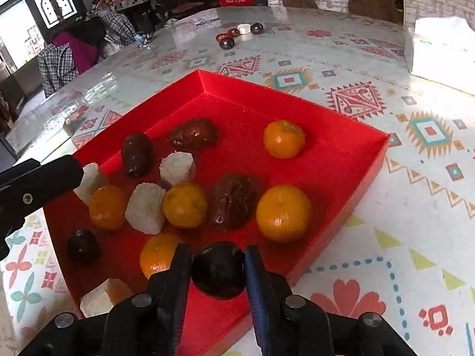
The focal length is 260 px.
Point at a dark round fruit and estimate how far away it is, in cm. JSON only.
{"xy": [220, 270], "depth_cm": 10.8}
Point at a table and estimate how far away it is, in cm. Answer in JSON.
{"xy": [429, 252], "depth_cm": 12.5}
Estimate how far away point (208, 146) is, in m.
0.24
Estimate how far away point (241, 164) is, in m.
0.22
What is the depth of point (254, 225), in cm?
17.4
